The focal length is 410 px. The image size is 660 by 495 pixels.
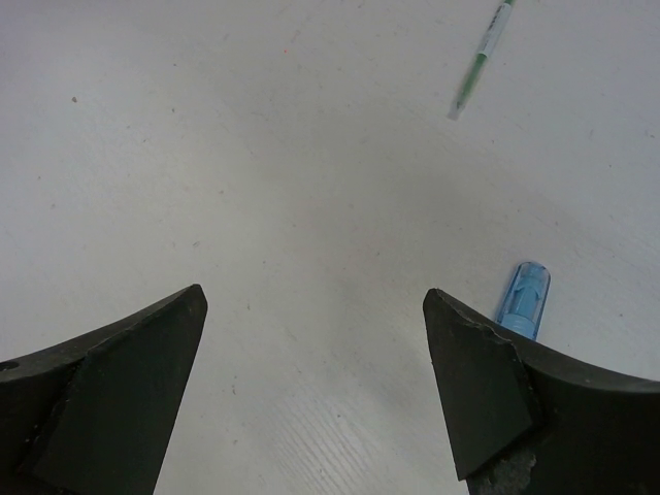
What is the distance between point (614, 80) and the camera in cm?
28.3

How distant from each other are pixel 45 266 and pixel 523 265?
1.200 feet

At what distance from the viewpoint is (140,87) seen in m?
0.360

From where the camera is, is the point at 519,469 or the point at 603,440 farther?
the point at 519,469

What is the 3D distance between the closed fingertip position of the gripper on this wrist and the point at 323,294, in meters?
0.133

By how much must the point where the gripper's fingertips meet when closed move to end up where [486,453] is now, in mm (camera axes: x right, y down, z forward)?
(43, 30, -56)

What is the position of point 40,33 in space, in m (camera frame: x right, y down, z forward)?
(-0.291, -0.221, 0.401)

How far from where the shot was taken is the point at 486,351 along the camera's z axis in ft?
0.308

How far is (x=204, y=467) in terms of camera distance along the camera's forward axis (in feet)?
0.876

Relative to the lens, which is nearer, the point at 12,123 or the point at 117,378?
the point at 117,378

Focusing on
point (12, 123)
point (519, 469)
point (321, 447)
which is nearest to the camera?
point (519, 469)

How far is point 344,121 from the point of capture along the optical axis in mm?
313

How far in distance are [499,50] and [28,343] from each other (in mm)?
431

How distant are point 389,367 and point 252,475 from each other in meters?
0.114

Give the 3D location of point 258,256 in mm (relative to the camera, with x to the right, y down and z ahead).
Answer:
(-53, 2, 298)

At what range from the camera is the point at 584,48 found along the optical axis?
29.2 cm

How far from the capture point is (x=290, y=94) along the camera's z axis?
12.95 inches

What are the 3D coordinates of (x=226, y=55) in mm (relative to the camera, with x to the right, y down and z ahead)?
(-91, -174, 351)

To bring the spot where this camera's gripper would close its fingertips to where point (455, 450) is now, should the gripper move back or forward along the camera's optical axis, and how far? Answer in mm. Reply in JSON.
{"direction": "back", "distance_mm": 33}

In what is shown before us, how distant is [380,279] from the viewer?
10.93 inches

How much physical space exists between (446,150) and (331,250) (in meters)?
0.110

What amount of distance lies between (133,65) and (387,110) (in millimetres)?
241

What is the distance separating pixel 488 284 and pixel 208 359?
0.199 m

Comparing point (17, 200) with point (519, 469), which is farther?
point (17, 200)

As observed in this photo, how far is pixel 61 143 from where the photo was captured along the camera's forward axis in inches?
14.18

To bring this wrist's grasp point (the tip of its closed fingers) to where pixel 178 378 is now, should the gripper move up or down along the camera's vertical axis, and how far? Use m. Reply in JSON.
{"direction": "down", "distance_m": 0.023}

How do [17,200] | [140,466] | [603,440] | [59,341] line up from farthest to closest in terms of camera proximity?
1. [17,200]
2. [59,341]
3. [140,466]
4. [603,440]
